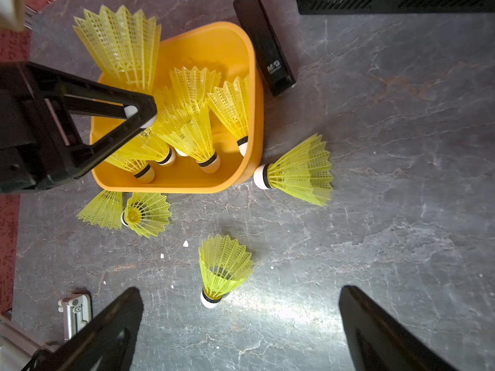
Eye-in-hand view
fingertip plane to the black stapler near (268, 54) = 18.8 cm
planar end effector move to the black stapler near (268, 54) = Right by 2.7 cm / up by 10.1 cm
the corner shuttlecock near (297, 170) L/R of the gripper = Right
